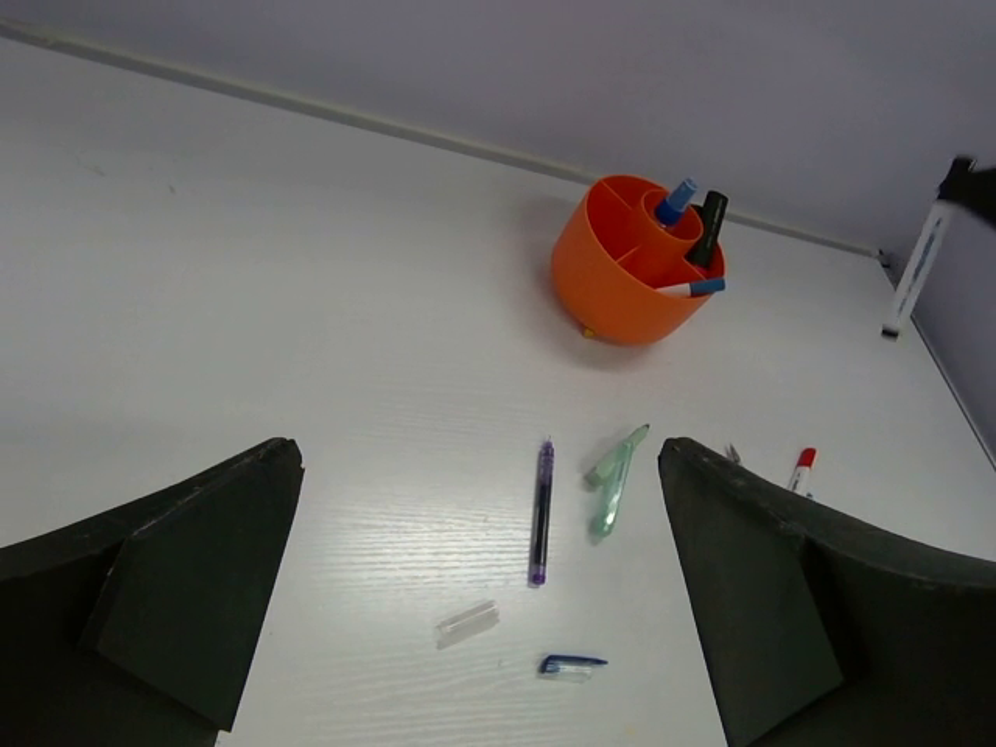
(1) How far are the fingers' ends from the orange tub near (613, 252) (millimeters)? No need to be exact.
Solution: It measures 439 mm.
